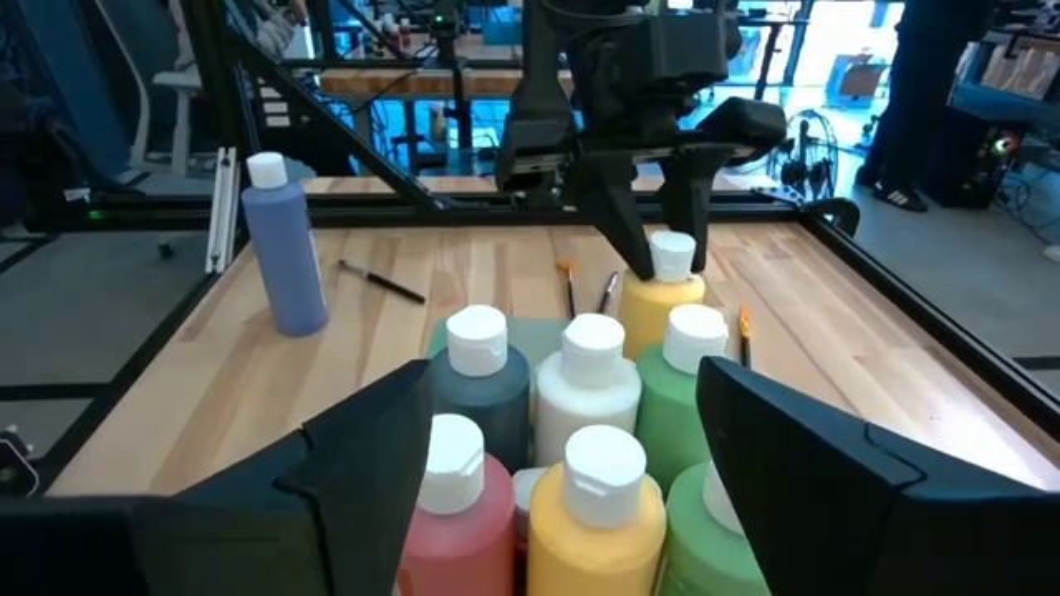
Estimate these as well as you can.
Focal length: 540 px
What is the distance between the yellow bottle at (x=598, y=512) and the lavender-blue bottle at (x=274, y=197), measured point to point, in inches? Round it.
15in
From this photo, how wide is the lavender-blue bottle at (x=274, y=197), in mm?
48mm
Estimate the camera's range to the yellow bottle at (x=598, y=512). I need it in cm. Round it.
18cm
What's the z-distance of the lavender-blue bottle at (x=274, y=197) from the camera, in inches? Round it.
17in
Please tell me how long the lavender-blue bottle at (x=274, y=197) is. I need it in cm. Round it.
16cm
